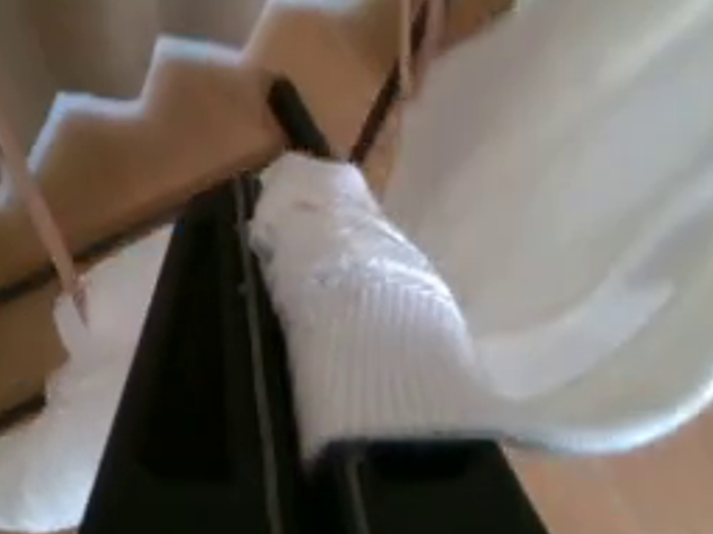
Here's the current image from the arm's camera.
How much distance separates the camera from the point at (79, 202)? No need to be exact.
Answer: 1.4 m
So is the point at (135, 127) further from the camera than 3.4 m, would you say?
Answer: no
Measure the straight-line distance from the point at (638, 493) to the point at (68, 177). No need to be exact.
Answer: 1.0 m
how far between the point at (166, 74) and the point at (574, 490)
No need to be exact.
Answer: 0.9 m
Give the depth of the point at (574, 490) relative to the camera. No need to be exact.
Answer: 1.4 m
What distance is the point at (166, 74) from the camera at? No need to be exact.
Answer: 1.5 m
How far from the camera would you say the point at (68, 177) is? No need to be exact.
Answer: 1.4 m
